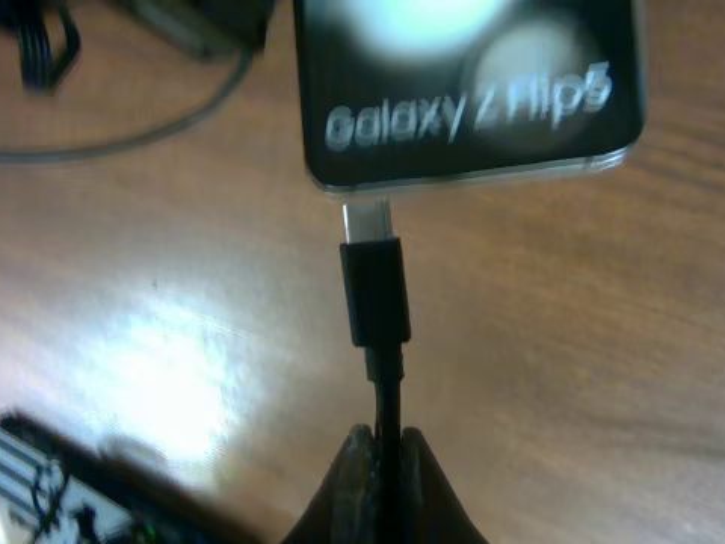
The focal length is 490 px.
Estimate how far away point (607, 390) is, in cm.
27.3
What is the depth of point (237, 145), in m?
0.35
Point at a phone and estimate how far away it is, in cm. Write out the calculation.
Position in the image: (465, 91)
Endpoints: (301, 97), (644, 97)
Size in the image = 644 - 301 = 343 px
Physical size ≈ 7.0 cm
Depth = focal length · physical size / size in the image = 490 · 7.0 / 343 = 10.0 cm
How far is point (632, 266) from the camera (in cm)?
26.8
